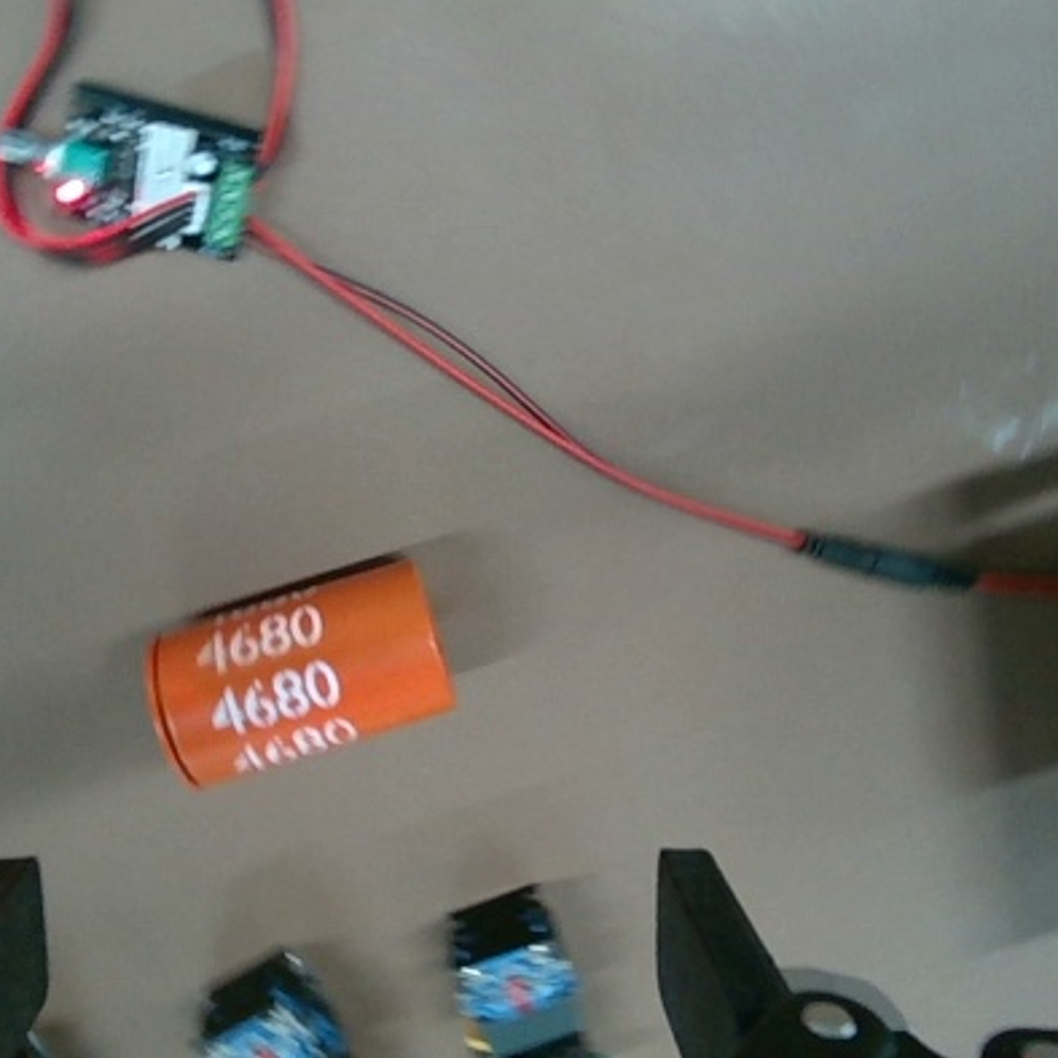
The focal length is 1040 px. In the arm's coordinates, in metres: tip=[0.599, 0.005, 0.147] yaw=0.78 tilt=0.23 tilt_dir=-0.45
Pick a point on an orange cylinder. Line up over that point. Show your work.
Orange cylinder: pixel (280, 680)
Going straight down, the gripper lands at: (346, 538)
Gap right in the image ≈ -0.019 m
Gap up in the image ≈ -0.025 m
Image right, in the arm's axes = (cos(yaw), sin(yaw)) = (cos(0.78), sin(0.78)) = (0.711, 0.703)
Image up, in the arm's axes = (-sin(yaw), cos(yaw)) = (-0.703, 0.711)
Move = gap right · image right + gap up · image up = -0.019 · (0.711, 0.703) + (-0.025) · (-0.703, 0.711) = (0.004, -0.031) m
Goal = tip + move = (0.599, 0.005) + (0.004, -0.031) = (0.603, -0.026) m
Length of the move = √(0.004² + (-0.031)²) = 0.031 m
Lined up to begin with (within 0.02 m)? 0.031 ≥ 0.02, so no
